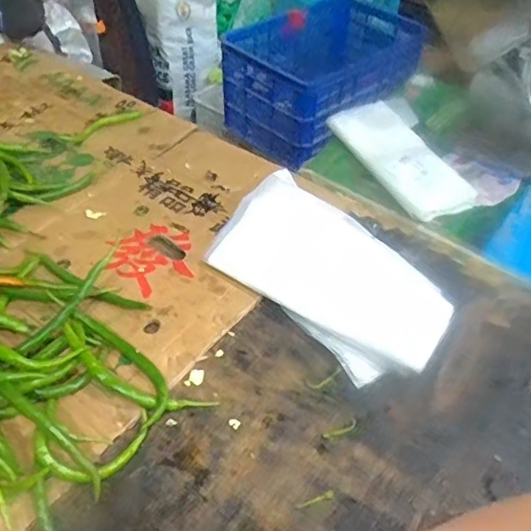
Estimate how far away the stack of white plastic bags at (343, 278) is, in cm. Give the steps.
Edges: (238, 205), (428, 363)
Actual size ≈ 33.1 cm
Apparent size = √((428 − 238)² + (363 − 205)²) = 247 px
Focal length ≈ 570 px
Depth = focal length × actual size ÷ apparent size = 570 × 33.1 ÷ 247 = 76.4 cm
